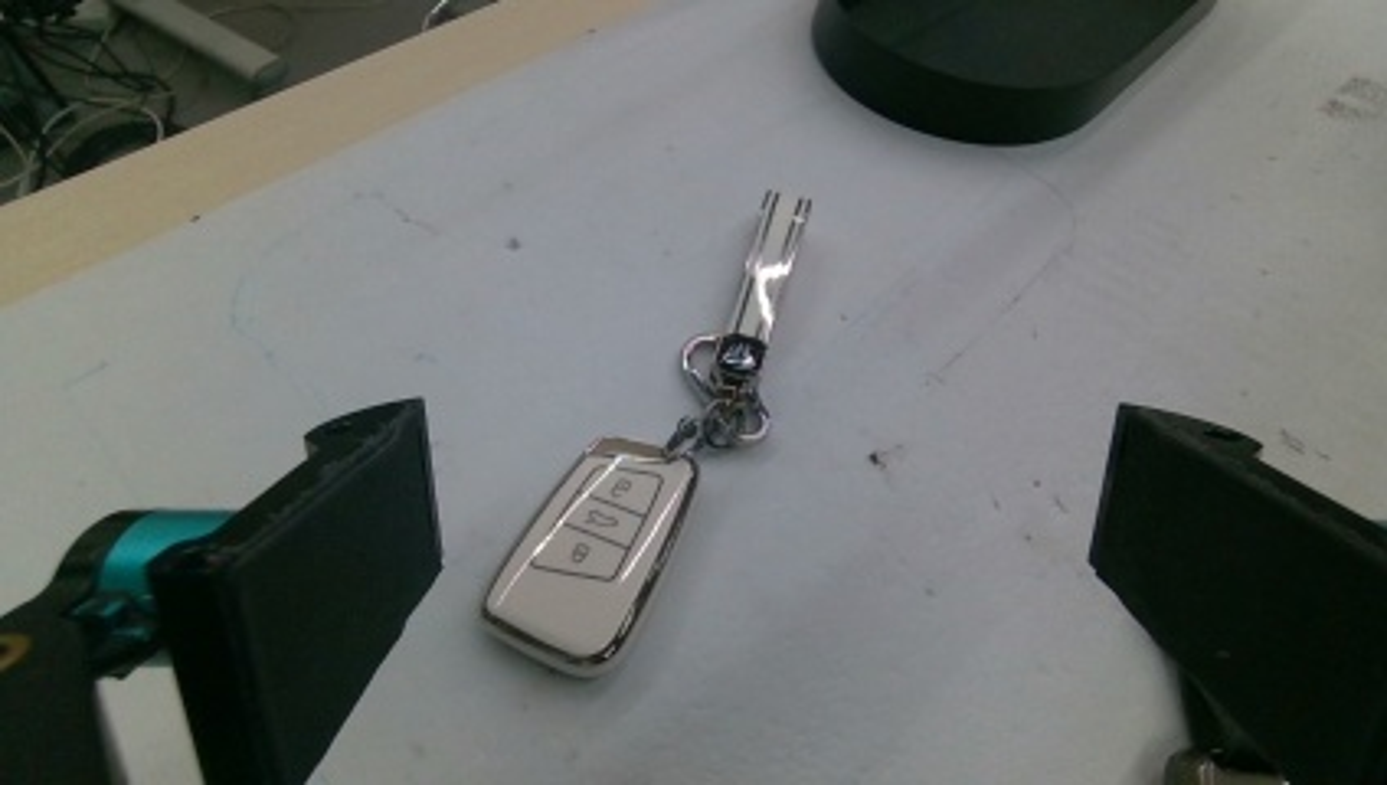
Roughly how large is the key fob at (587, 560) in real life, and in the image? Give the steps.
Real size ≈ 6.5 cm
Edges: (538, 659), (645, 445)
Size in pixels = √((645 - 538)² + (659 - 445)²) = 239 px
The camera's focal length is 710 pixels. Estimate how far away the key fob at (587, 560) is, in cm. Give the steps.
Depth = focal length · real size / size in pixels = 710 · 6.5 / 239 = 19.3 cm
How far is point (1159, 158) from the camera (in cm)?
32.3
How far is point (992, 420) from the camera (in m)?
0.239
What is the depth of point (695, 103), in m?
0.325
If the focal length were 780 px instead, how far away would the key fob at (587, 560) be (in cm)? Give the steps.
Depth = focal length · real size / size in pixels = 780 · 6.5 / 239 = 21.2 cm
